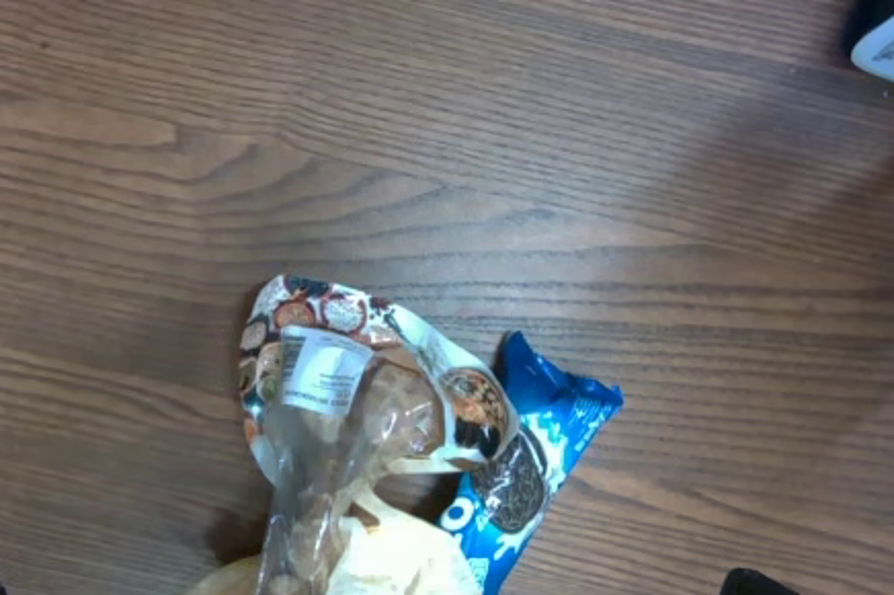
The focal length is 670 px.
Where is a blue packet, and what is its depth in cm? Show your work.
Location: (566, 403)
Opposite edges: (463, 551), (563, 372)
Span in the image = √((563 - 463)² + (551 - 372)²) = 205 px
Real span ≈ 9.4 cm
Distance from the camera = focal length × real span / span in the image = 670 × 9.4 / 205 = 30.7 cm
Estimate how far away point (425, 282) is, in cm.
32.5
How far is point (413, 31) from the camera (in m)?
0.315
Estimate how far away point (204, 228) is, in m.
0.321
